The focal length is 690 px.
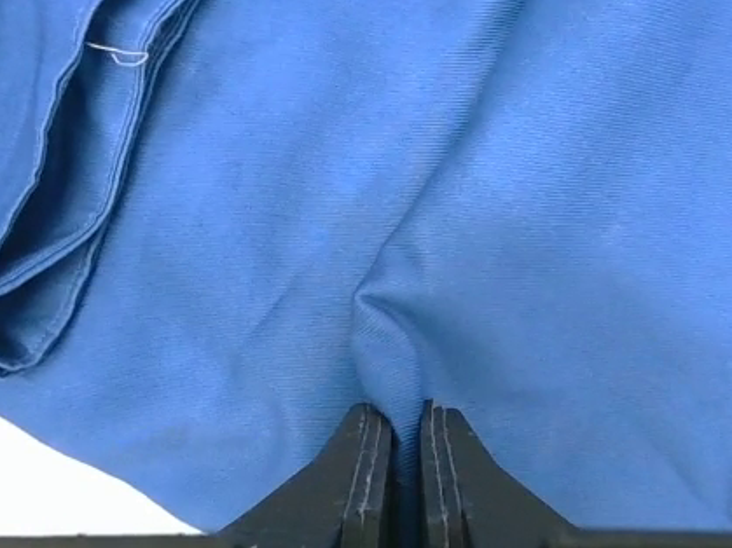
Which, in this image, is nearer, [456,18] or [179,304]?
[456,18]

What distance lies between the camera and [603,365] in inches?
6.84

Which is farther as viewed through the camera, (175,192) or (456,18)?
(175,192)

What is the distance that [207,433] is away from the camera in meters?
0.197

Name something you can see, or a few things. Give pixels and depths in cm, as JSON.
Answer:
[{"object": "folded hem", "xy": [46, 259], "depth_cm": 19.7}]

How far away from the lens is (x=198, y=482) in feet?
0.652

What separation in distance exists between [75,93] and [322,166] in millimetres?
74

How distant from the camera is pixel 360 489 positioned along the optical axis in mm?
92

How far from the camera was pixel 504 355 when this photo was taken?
0.176 meters

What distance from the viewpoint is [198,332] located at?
0.199m

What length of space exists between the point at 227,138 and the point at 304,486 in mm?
127

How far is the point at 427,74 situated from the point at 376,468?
11.3cm

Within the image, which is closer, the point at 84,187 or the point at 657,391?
the point at 657,391

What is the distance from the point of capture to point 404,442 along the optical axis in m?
0.136

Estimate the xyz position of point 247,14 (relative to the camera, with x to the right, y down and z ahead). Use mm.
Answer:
(-33, -72, 199)

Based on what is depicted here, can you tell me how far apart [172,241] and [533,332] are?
104 mm

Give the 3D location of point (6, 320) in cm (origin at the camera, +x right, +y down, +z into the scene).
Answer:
(-10.4, 1.4, 20.5)

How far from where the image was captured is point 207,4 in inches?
7.90
